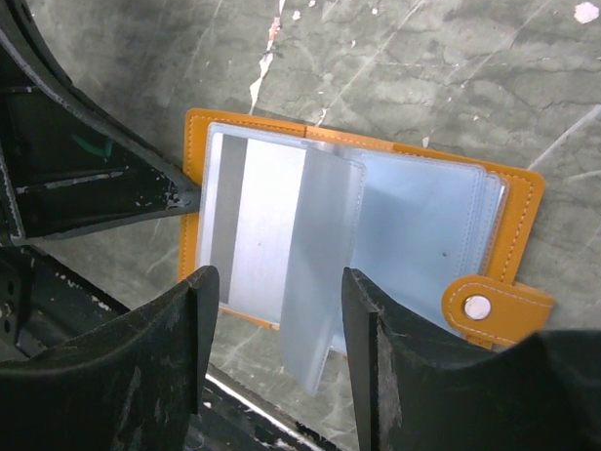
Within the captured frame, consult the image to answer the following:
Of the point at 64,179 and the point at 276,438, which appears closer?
the point at 64,179

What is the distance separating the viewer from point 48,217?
0.185 meters

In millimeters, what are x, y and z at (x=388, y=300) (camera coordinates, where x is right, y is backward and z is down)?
(23, -110, 19)

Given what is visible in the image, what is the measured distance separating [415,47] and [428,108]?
2.5 centimetres

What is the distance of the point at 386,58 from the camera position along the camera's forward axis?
17.8 cm

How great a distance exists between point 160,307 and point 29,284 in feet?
0.856

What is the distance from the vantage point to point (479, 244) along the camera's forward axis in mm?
171

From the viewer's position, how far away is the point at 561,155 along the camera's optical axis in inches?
6.27

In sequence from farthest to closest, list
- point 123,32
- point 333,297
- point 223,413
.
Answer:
point 223,413
point 123,32
point 333,297

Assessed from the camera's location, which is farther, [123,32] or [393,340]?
[123,32]

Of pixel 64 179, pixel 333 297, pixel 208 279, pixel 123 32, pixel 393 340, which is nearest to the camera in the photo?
pixel 393 340

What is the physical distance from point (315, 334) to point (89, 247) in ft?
0.609

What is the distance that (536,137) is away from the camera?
6.36 inches

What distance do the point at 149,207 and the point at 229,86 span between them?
7.2 centimetres

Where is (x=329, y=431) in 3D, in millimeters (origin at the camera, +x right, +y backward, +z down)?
(15, -227, 111)

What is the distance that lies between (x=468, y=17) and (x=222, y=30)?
0.113 meters

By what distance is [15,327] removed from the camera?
312mm

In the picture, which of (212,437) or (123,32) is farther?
(212,437)

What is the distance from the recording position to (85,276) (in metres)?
0.285

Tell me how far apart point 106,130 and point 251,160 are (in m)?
0.064

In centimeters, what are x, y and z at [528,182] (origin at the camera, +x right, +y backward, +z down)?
(8.8, -16.4, -1.7)

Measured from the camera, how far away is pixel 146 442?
7.8cm

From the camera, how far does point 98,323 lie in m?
0.287
